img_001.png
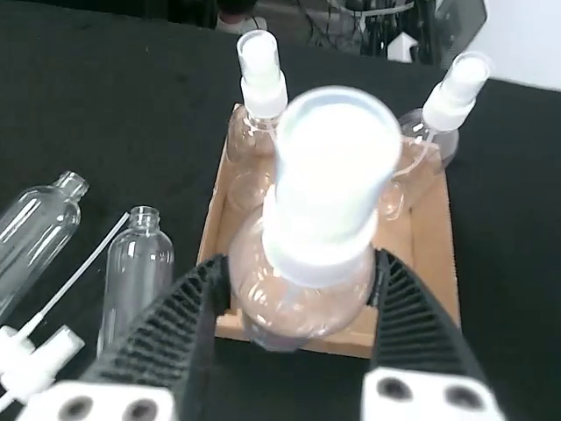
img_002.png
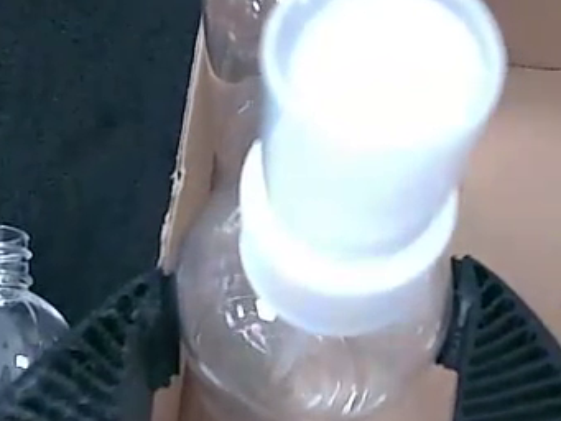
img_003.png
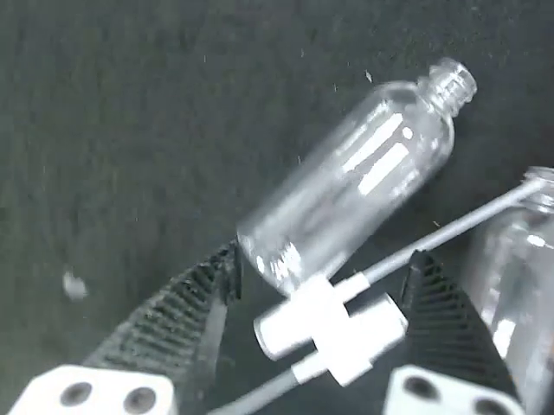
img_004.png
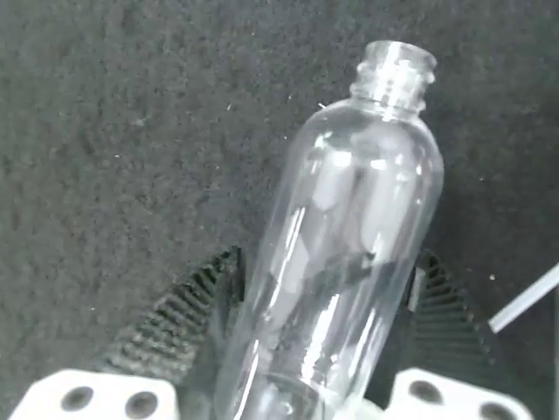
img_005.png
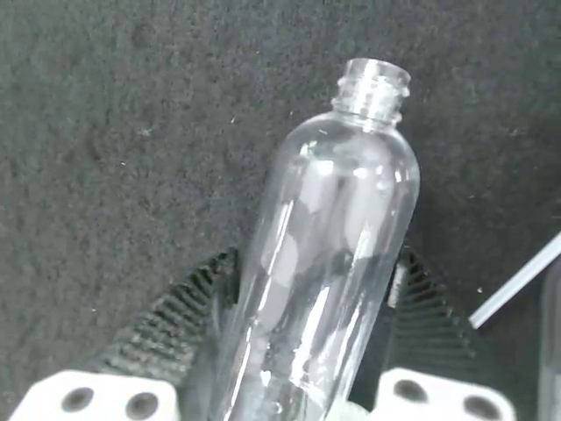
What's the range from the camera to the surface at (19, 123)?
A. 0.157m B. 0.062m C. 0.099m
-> A
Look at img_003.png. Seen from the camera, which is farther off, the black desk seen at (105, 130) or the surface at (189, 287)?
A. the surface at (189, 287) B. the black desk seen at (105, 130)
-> B
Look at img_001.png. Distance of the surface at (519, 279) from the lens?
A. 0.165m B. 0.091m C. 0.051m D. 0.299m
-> D
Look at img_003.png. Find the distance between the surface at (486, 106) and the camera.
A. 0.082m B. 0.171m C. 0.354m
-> B
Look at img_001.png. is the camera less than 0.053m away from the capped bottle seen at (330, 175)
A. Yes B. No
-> B
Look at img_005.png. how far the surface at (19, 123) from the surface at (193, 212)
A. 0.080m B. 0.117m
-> A
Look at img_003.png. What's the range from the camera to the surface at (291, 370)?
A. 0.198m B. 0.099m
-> A
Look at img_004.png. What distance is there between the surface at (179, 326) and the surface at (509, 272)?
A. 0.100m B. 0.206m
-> A
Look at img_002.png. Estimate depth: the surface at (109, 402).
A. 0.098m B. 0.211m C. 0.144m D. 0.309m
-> A
